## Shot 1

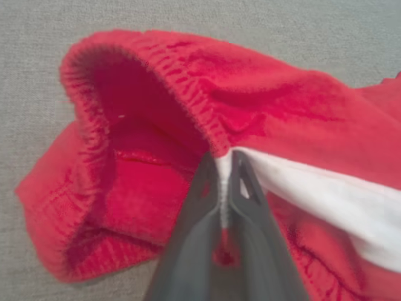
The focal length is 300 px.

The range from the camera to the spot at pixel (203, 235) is 7.2 cm.
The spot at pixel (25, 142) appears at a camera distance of 14.2 cm.
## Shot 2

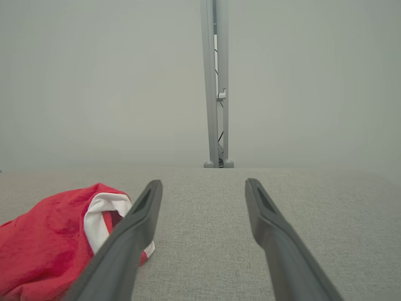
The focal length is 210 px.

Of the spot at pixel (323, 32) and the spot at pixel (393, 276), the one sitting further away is the spot at pixel (323, 32).
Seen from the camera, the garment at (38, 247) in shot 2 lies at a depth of 20.4 cm.
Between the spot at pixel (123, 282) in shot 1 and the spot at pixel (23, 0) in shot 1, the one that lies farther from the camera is the spot at pixel (23, 0) in shot 1.
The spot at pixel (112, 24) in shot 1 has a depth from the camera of 19.2 cm.
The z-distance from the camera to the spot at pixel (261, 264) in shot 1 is 6.5 cm.
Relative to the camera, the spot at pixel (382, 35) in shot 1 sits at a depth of 24.4 cm.
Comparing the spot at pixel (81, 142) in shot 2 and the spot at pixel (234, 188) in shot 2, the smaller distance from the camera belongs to the spot at pixel (234, 188) in shot 2.
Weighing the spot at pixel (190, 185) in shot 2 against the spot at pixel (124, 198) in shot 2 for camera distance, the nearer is the spot at pixel (124, 198) in shot 2.
